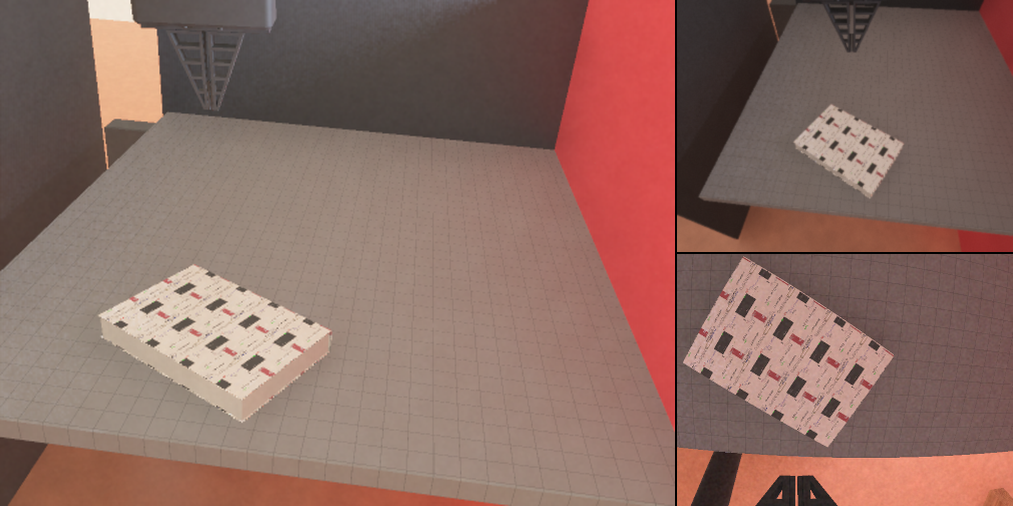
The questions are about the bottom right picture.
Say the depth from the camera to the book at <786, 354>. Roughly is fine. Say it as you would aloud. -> Three hundred seventy-eight millimetres
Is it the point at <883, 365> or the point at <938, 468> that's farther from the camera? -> The point at <938, 468>
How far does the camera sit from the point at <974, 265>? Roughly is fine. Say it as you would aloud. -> Four hundred twenty-six millimetres
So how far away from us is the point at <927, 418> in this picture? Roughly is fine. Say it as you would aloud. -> Four hundred eighty-four millimetres
